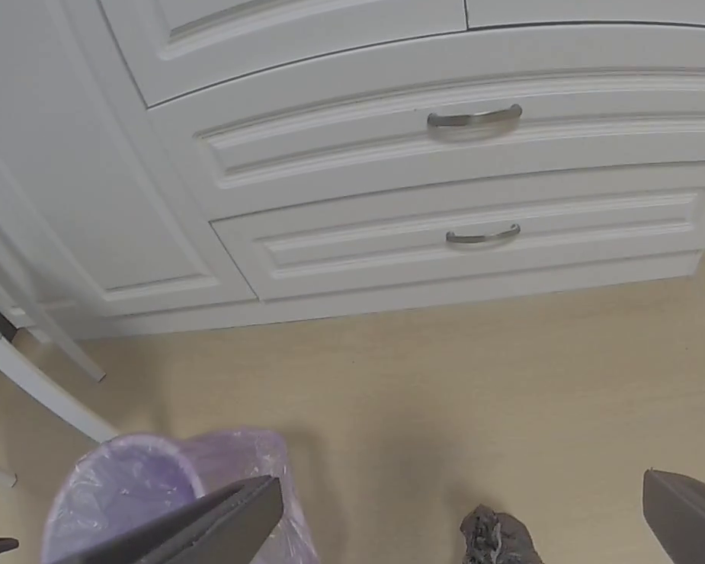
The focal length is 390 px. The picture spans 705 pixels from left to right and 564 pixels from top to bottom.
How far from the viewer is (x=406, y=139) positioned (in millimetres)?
458

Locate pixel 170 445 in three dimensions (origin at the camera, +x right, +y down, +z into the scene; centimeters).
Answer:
(-18.4, 15.6, 36.8)

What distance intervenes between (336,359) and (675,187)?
1.992 feet

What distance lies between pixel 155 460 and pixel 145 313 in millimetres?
515

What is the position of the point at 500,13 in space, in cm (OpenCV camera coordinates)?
(13.8, -27.9, 33.8)

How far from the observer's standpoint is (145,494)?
1.346 ft

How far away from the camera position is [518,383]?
0.544 meters

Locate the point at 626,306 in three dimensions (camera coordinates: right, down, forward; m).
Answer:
(0.463, 0.041, 0.565)

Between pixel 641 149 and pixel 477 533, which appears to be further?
pixel 641 149

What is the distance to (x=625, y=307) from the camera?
1.851 ft

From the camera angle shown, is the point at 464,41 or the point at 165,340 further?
the point at 165,340

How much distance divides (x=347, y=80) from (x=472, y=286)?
38.9 centimetres

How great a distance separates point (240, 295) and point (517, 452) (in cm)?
52.9

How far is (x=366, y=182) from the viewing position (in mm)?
511

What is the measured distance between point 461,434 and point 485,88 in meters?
0.453

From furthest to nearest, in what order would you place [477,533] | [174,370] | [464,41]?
[174,370] > [464,41] > [477,533]

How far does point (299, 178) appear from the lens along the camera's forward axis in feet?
1.711

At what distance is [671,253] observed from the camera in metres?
0.518

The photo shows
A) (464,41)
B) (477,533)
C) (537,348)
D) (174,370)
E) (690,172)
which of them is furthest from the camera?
(174,370)

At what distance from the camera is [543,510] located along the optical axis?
0.413m

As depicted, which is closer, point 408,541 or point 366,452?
point 408,541

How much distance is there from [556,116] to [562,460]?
44.2 cm

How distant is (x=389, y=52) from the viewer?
0.387 meters
